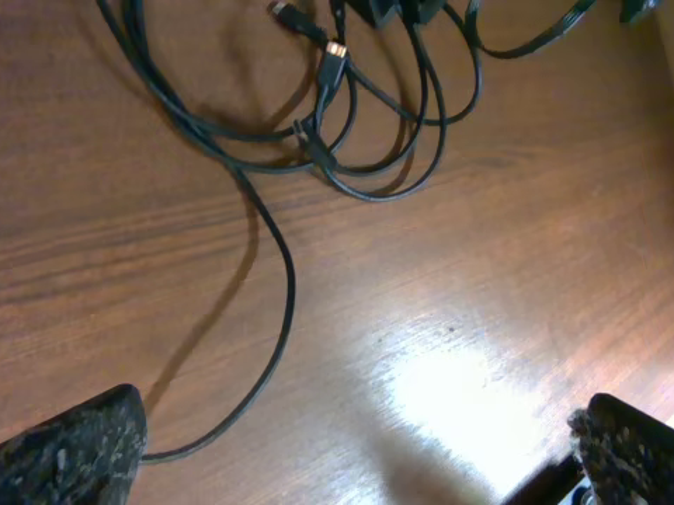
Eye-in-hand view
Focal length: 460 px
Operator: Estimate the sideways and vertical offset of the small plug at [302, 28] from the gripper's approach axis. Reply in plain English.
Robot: You'd move 55 millimeters left and 74 millimeters up.
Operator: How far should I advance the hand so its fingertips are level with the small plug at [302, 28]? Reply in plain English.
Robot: 322 millimeters or so.
